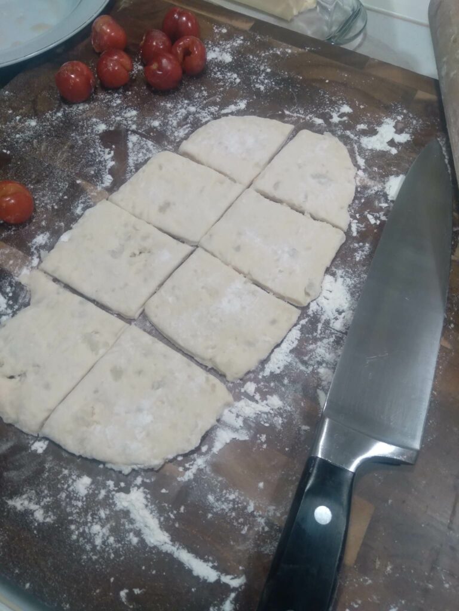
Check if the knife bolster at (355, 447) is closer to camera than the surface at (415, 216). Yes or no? Yes
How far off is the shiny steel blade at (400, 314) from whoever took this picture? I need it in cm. 36.8
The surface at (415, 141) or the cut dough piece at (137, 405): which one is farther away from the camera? surface at (415, 141)
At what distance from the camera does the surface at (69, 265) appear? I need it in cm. 39.8
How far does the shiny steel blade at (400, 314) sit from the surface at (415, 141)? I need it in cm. 14.0
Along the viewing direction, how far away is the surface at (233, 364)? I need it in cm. 36.7
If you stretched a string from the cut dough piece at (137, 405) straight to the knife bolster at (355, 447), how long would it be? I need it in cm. 11.8
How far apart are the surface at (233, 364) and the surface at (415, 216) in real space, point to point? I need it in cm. 14.4
